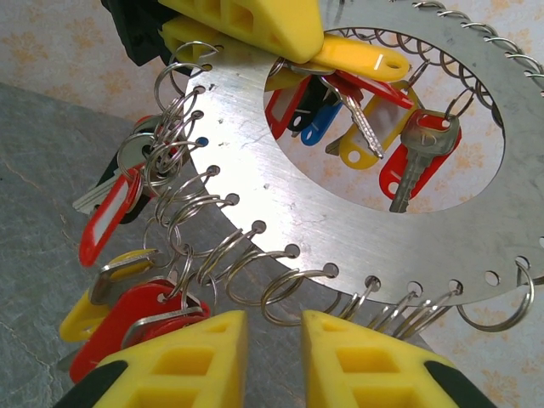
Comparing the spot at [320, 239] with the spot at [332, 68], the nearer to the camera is the spot at [320, 239].
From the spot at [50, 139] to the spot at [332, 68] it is 44.7 cm.
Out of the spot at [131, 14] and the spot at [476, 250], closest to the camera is the spot at [476, 250].
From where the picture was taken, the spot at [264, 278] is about 46.1 cm away.
